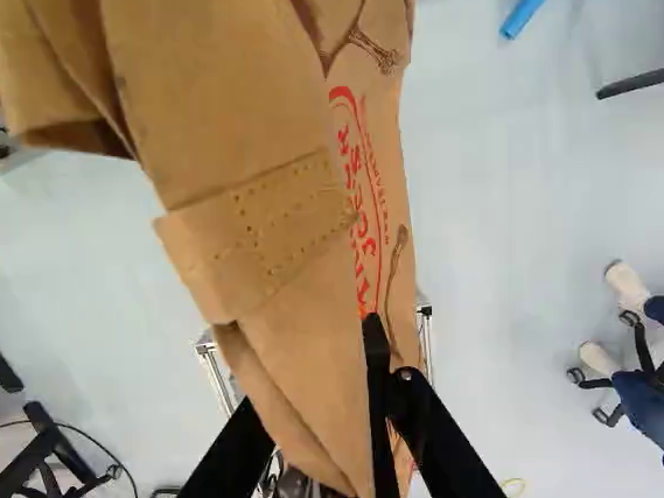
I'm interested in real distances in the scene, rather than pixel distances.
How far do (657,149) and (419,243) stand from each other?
105.5 cm

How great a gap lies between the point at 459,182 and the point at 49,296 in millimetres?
1808

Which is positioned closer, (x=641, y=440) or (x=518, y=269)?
(x=518, y=269)

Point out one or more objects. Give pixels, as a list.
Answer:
- folded paper [265, 235]

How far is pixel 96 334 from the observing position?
127.7 cm

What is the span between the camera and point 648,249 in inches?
47.24

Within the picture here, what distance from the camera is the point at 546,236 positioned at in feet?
3.86

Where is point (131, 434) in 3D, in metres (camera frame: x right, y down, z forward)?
(-1.058, 0.980, 1.447)

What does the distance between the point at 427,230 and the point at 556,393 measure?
3.952 ft

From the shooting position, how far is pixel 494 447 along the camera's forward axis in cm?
151.3

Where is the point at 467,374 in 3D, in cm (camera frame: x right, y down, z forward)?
(69.1, 64.4, 137.5)

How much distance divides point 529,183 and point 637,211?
21.51 inches

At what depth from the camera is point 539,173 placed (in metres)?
1.10

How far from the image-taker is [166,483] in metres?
1.55

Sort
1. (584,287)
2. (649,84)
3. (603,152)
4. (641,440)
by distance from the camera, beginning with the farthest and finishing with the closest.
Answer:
1. (641,440)
2. (584,287)
3. (603,152)
4. (649,84)

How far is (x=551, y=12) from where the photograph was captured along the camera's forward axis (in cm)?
94.1

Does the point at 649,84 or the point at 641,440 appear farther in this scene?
the point at 641,440

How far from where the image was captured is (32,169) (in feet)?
3.48
